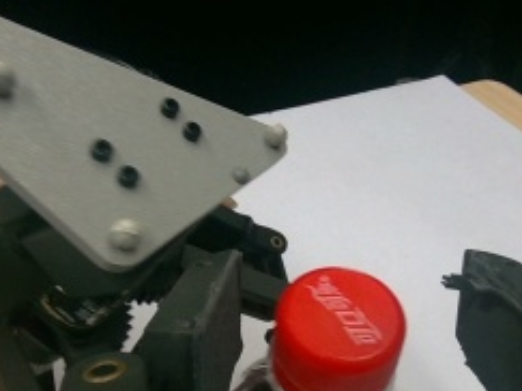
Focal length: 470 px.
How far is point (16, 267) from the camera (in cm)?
9.8
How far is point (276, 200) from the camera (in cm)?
42.1
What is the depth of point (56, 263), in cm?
9.5
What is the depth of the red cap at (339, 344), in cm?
8.9
